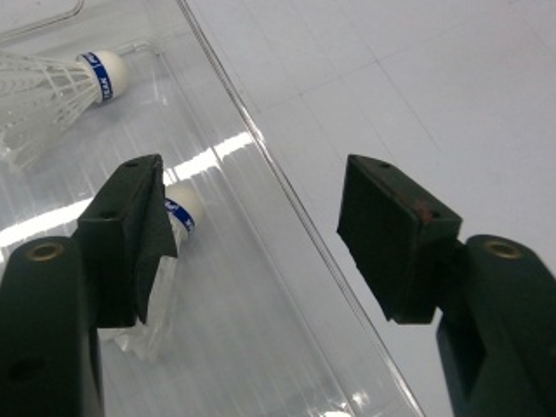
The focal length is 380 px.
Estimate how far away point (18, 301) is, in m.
0.063
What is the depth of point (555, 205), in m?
0.232
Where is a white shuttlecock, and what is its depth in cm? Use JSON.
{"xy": [28, 92], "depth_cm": 16.6}
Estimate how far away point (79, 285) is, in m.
0.067
